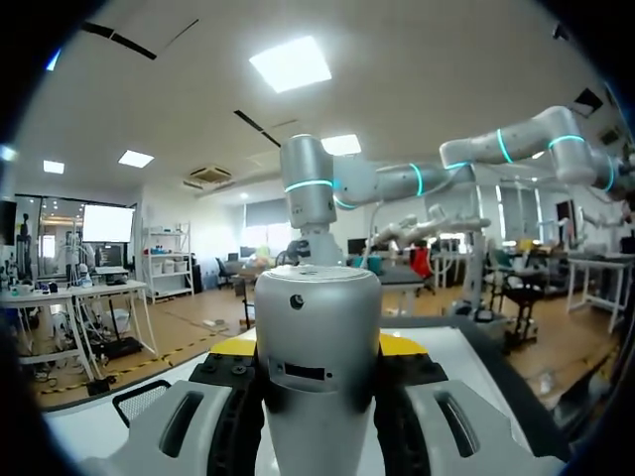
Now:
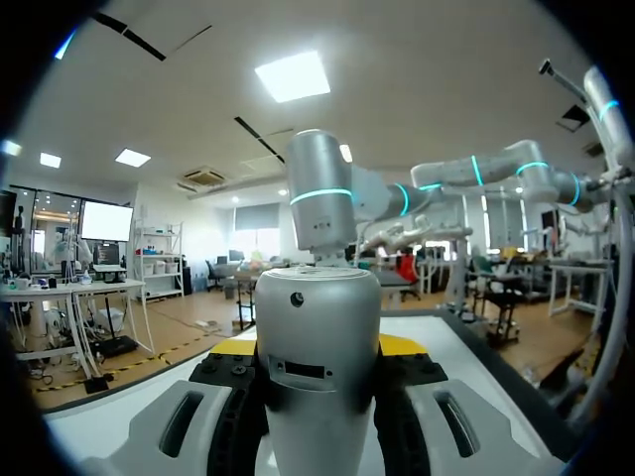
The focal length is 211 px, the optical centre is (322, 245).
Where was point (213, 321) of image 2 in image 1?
[221, 320]
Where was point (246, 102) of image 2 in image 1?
[244, 95]
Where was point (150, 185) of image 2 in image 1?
[156, 185]
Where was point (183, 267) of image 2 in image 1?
[192, 265]
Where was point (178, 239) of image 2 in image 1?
[186, 238]
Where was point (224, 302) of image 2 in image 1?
[234, 300]
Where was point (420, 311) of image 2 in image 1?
[434, 320]
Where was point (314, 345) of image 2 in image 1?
moved
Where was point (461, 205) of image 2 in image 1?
[476, 196]
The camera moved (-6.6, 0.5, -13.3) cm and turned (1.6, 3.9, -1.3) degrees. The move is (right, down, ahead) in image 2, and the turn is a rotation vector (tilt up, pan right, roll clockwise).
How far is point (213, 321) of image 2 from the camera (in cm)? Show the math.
In image 1: (221, 320)
Lens distortion: too large to triangulate
Depth by eye ≈ 268.7 cm
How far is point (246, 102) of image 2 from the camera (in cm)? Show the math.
In image 1: (244, 95)
Lens distortion: too large to triangulate
Depth by eye ≈ 182.6 cm
